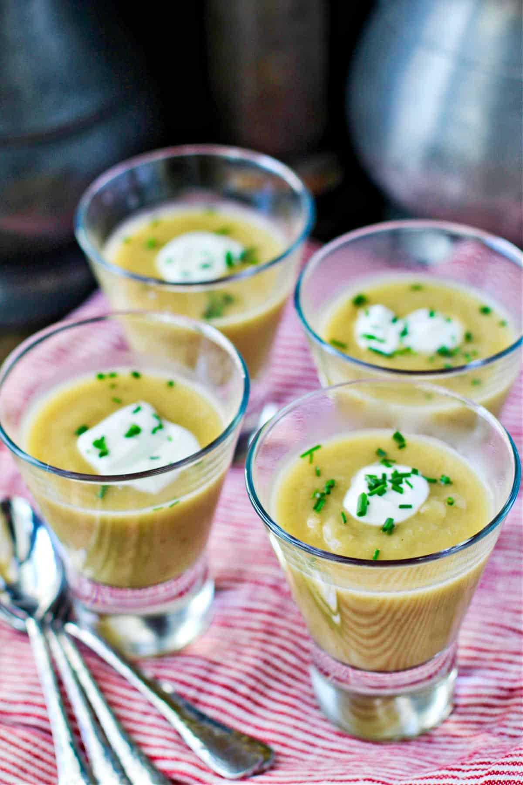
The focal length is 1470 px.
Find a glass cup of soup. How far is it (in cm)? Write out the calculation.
Location: (200, 241)
Endpoints: (94, 182), (289, 290)
Size in pixels = sqrt((289 - 94)**2 + (290 - 182)**2) = 223 px
Physical size ~ 7.7 cm
Distance = focal length * physical size / size in pixels = 1470 * 7.7 / 223 = 50.8 cm
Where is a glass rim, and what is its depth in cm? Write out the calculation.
Location: (179, 154)
Endpoints: (74, 222), (311, 196)
Size in pixels = sqrt((311 - 74)**2 + (222 - 196)**2) = 238 px
Physical size ~ 8.2 cm
Distance = focal length * physical size / size in pixels = 1470 * 8.2 / 238 = 50.6 cm
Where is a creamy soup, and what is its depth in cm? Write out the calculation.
Location: (382, 527)
Endpoints: (375, 430), (390, 668)
Size in pixels = sqrt((390 - 375)**2 + (668 - 430)**2) = 238 px
Physical size ~ 6.2 cm
Distance = focal length * physical size / size in pixels = 1470 * 6.2 / 238 = 38.3 cm
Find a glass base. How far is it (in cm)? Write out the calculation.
Location: (386, 697)
Endpoints: (315, 694), (452, 697)
Size in pixels = sqrt((452 - 315)**2 + (697 - 694)**2) = 137 px
Physical size ~ 3.7 cm
Distance = focal length * physical size / size in pixels = 1470 * 3.7 / 137 = 39.7 cm
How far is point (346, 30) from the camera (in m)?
0.60
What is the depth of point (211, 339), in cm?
43.5
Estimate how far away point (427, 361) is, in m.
0.45
